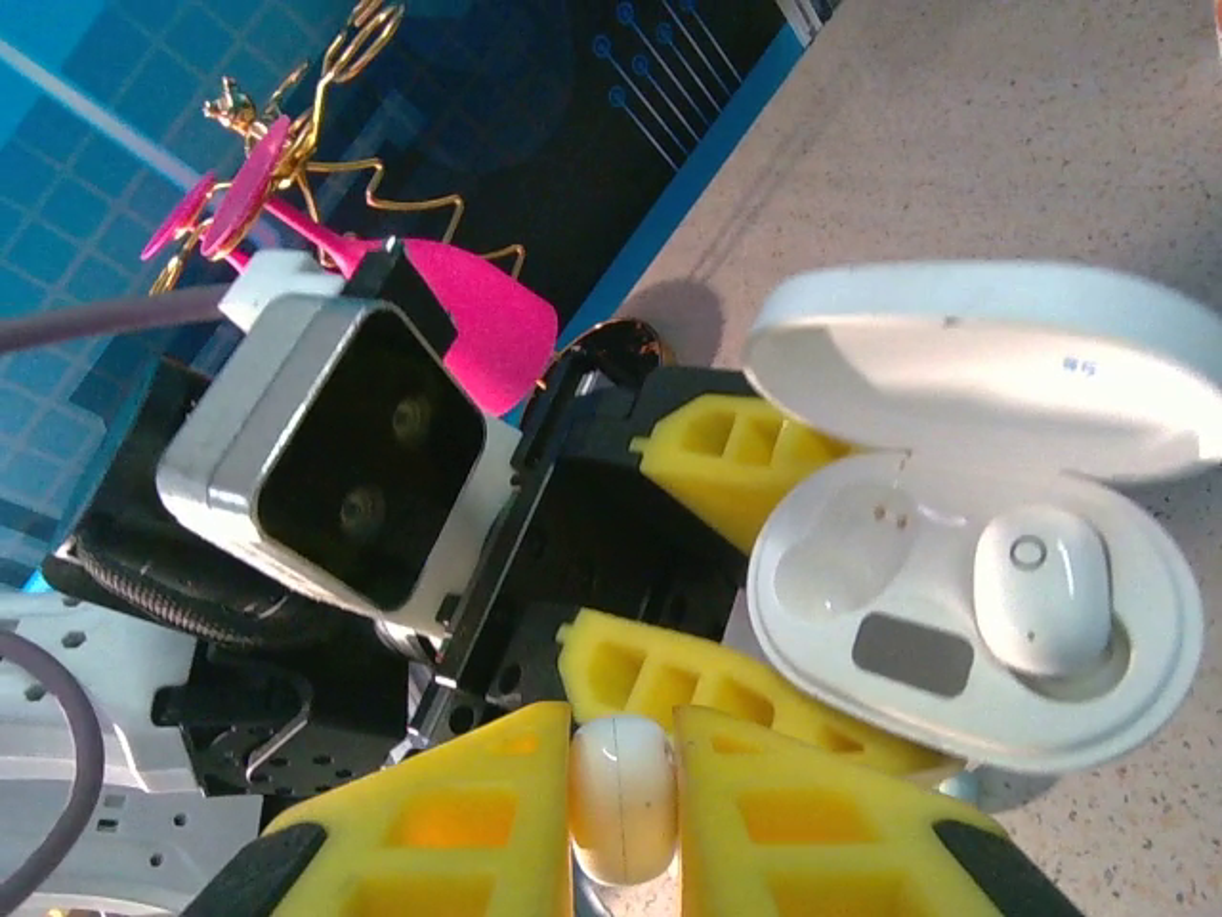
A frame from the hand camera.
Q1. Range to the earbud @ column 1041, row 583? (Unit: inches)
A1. 3.6

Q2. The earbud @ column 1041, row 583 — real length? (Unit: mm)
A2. 21

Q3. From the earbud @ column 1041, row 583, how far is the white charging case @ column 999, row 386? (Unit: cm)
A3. 2.5

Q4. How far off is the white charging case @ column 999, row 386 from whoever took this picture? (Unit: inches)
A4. 3.5

